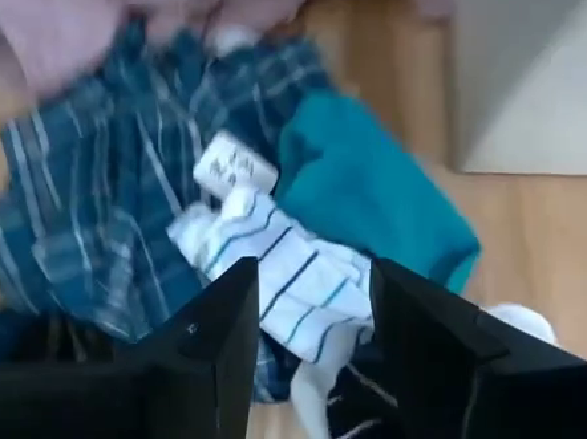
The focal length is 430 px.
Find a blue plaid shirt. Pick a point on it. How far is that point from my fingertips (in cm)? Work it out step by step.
Where the fingertips would meet: at (325, 274), depth ≈ 10.9 cm
Blue plaid shirt: at (81, 255), depth ≈ 26.8 cm
Forward = object depth − fingertip depth = 26.8 − 10.9 = 15.9 cm
Right of the fingertips ≈ -13.7 cm
Down from the fingertips ≈ 1.5 cm
Straight-line distance = √(forward² + right² + down²) = √(15.9² + (-13.7)² + 1.5²) = 21.0 cm
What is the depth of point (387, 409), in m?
0.239
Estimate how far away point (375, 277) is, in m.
0.101
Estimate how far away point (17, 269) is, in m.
0.295
